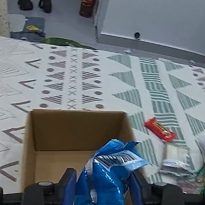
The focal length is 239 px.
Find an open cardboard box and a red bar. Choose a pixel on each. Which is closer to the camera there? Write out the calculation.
Open cardboard box: at (42, 133), depth ≈ 37.7 cm
Red bar: at (159, 129), depth ≈ 50.3 cm
Compare the depths: 37.7 < 50.3
Answer: open cardboard box
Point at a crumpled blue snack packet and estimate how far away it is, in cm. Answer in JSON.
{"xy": [106, 178], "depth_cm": 13.3}
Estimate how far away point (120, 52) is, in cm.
162.9
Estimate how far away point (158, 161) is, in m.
0.451
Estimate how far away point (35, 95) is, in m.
0.522
